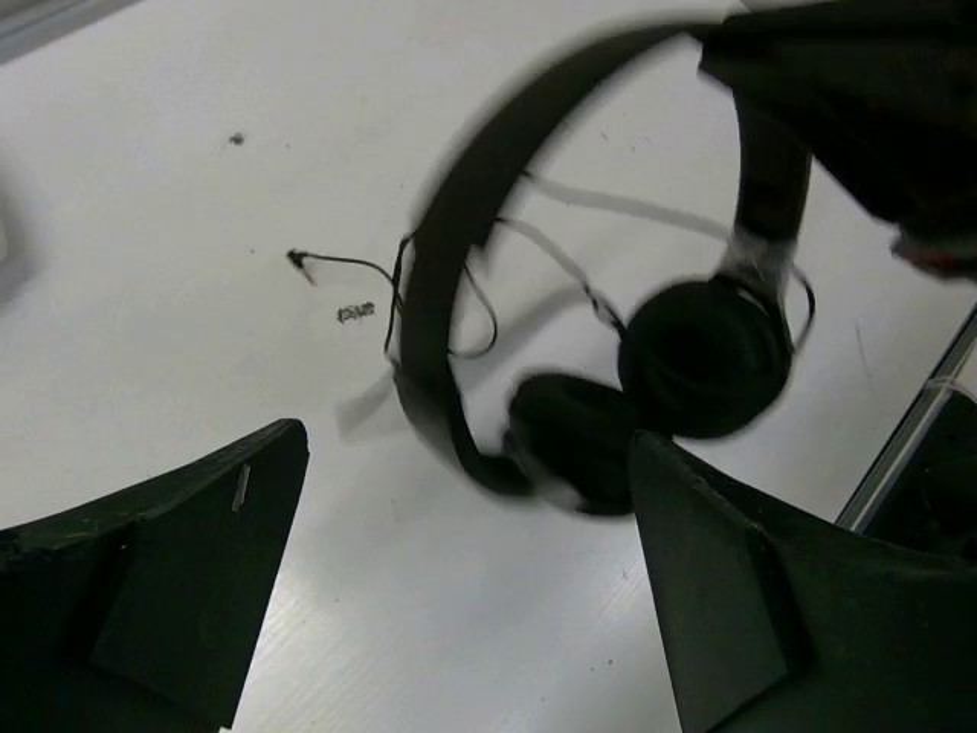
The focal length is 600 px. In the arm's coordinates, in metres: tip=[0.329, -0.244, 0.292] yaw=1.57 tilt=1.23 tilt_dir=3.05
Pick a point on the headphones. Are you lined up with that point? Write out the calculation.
Headphones: pixel (707, 350)
Where the gripper would land if lowered vertically: (453, 450)
Gap right in the image ≈ 0.107 m
Gap up in the image ≈ 0.054 m
Image right, in the arm's axes = (cos(yaw), sin(yaw)) = (cos(1.57), sin(1.57)) = (0.001, 1.000)
Image up, in the arm's axes = (-sin(yaw), cos(yaw)) = (-1.000, 0.001)
Move = gap right × image right + gap up × image up = 0.107 × (0.001, 1.000) + 0.054 × (-1.000, 0.001) = (-0.054, 0.107) m
Target = tip + move = (0.329, -0.244) + (-0.054, 0.107) = (0.275, -0.137) m
Length of the move = √((-0.054)² + 0.107²) = 0.120 m
Lined up (within 0.02 m)? 0.120 ≥ 0.02, so no
